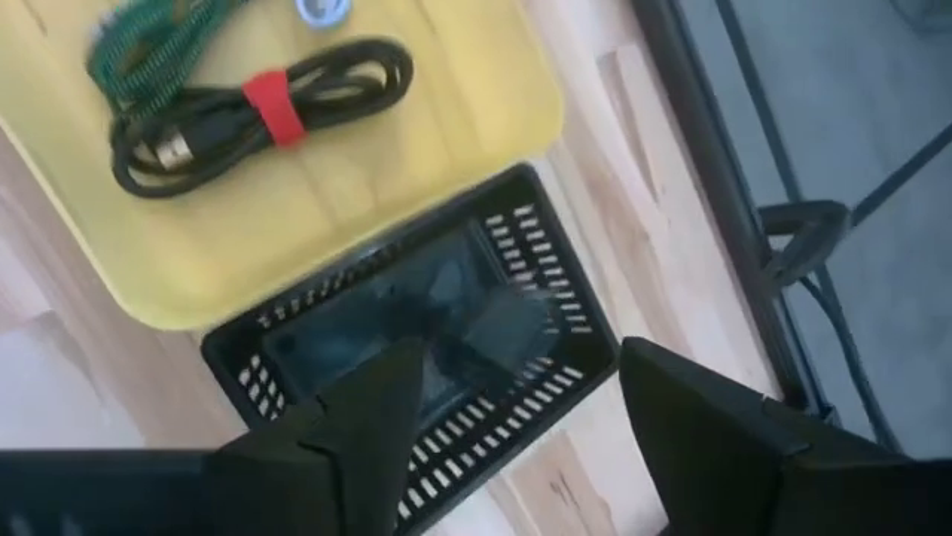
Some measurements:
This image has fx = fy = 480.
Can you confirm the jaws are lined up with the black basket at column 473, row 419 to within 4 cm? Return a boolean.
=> false
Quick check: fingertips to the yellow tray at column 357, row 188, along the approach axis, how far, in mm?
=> 146 mm in the pointing direction.
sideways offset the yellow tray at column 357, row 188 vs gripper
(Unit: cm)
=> I'd say 7.1 cm to the left.
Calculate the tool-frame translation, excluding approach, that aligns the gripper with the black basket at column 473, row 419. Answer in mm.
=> The gripper should go 12 mm to the left and 98 mm down.
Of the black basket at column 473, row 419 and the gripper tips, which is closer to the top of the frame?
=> The gripper tips are closer to the top edge than the black basket at column 473, row 419.
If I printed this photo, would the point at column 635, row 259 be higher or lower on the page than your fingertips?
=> The point at column 635, row 259 is higher in the photo.
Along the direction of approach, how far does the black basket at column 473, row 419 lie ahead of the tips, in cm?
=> That'd be 10.4 cm.
